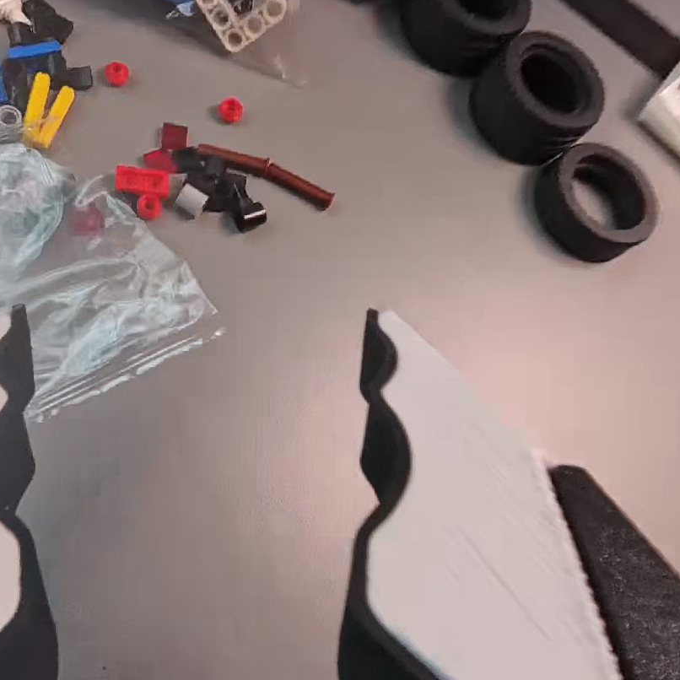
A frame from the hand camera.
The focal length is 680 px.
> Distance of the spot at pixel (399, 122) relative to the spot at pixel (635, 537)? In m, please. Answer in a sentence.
From the spot at pixel (635, 537) to the spot at pixel (399, 122) it is 0.202 metres.
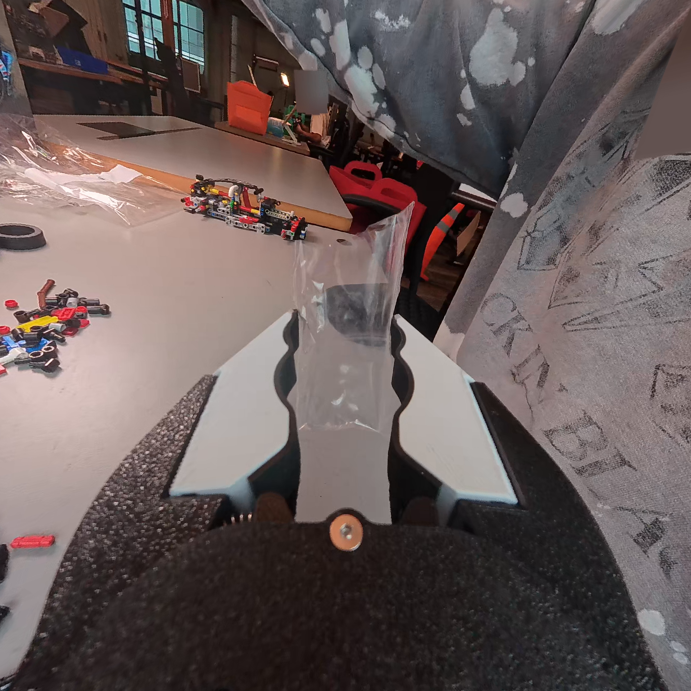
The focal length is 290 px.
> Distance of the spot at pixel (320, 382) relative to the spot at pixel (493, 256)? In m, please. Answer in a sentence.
From the spot at pixel (493, 256) to the spot at pixel (320, 382) it is 0.229 metres.
